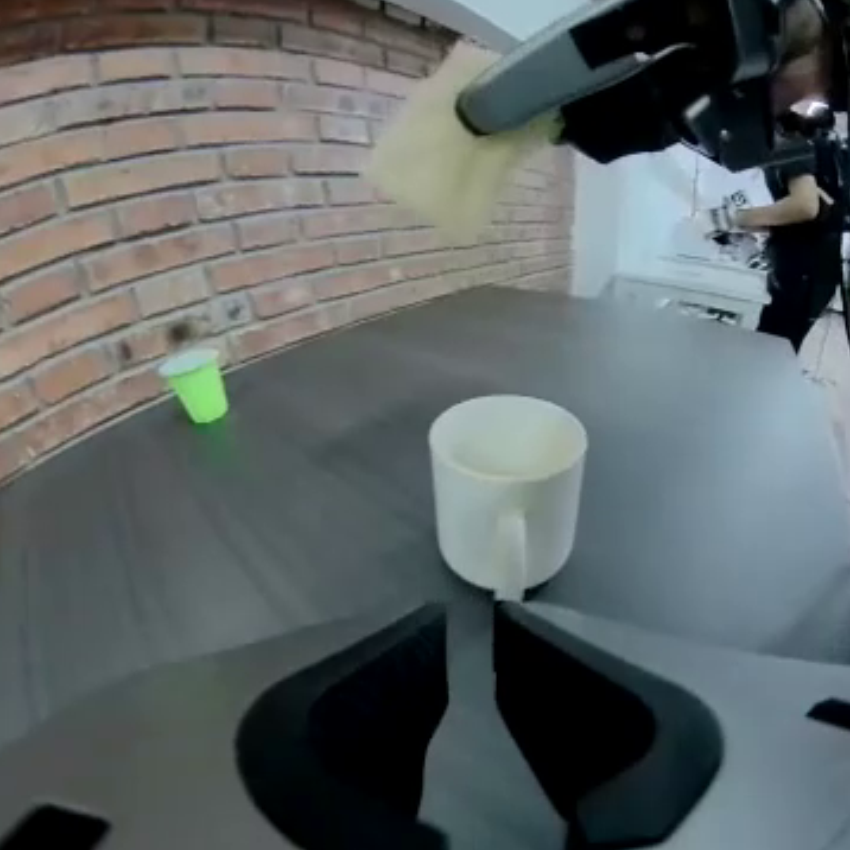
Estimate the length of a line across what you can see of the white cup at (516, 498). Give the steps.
Real span ≈ 8.1 cm
Opposite edges: (435, 498), (578, 498)
Span in the image = 578 - 435 = 143 px
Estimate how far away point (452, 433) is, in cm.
23.1
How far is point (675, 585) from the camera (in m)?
0.214
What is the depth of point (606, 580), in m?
0.223
